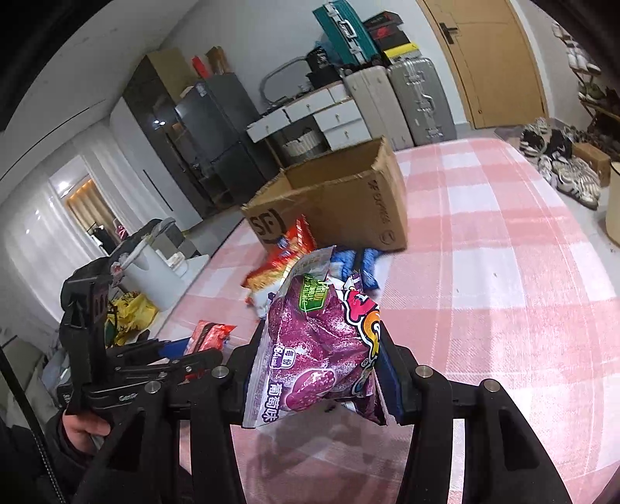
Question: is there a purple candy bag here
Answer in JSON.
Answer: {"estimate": true}

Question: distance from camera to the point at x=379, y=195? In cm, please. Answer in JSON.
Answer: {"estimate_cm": 25.0}

